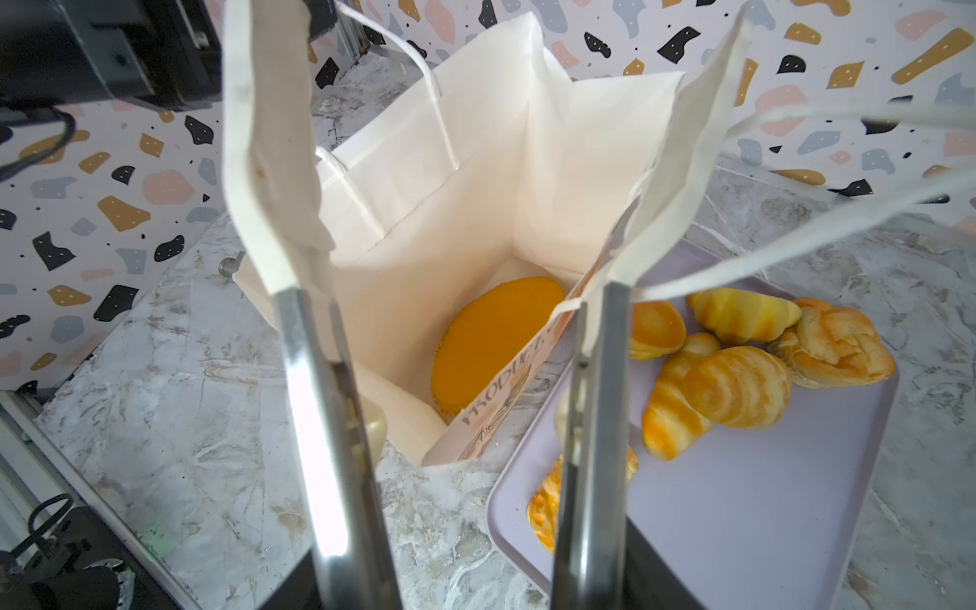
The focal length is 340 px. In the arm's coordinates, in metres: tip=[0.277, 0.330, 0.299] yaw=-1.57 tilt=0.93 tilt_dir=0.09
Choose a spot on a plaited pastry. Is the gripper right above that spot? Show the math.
Plaited pastry: at (544, 507)
Spot straight below the gripper: (511, 485)
Offset right in the image ~ 0.029 m
Offset up in the image ~ -0.016 m
Image right, in the arm's axes = (cos(yaw), sin(yaw)) = (cos(-1.57), sin(-1.57)) = (0.001, -1.000)
Image up, in the arm's axes = (-sin(yaw), cos(yaw)) = (1.000, 0.001)
Move = offset right * image right + offset up * image up = 0.029 * (0.001, -1.000) + (-0.016) * (1.000, 0.001) = (-0.016, -0.029) m
Target = tip + move = (0.277, 0.330) + (-0.016, -0.029) = (0.261, 0.301) m
Length of the move = sqrt((-0.016)**2 + (-0.029)**2) = 0.033 m
Lined up (within 0.02 m)? 0.033 >= 0.02, so no
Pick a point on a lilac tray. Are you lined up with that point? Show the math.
Lilac tray: at (740, 502)
Spot straight below the gripper: (511, 485)
Offset right in the image ~ 0.211 m
Offset up in the image ~ -0.015 m
Image right, in the arm's axes = (cos(yaw), sin(yaw)) = (cos(-1.57), sin(-1.57)) = (0.001, -1.000)
Image up, in the arm's axes = (-sin(yaw), cos(yaw)) = (1.000, 0.001)
Move = offset right * image right + offset up * image up = 0.211 * (0.001, -1.000) + (-0.015) * (1.000, 0.001) = (-0.015, -0.211) m
Target = tip + move = (0.277, 0.330) + (-0.015, -0.211) = (0.262, 0.119) m
Length of the move = sqrt((-0.015)**2 + (-0.211)**2) = 0.212 m
Lined up (within 0.02 m)? 0.212 >= 0.02, so no
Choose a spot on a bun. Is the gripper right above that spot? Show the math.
Bun: at (654, 327)
Spot straight below the gripper: (511, 485)
Offset right in the image ~ 0.150 m
Offset up in the image ~ 0.131 m
Image right, in the arm's axes = (cos(yaw), sin(yaw)) = (cos(-1.57), sin(-1.57)) = (0.001, -1.000)
Image up, in the arm's axes = (-sin(yaw), cos(yaw)) = (1.000, 0.001)
Move = offset right * image right + offset up * image up = 0.150 * (0.001, -1.000) + 0.131 * (1.000, 0.001) = (0.131, -0.150) m
Target = tip + move = (0.277, 0.330) + (0.131, -0.150) = (0.408, 0.180) m
Length of the move = sqrt(0.131**2 + (-0.150)**2) = 0.199 m
Lined up (within 0.02 m)? 0.199 >= 0.02, so no
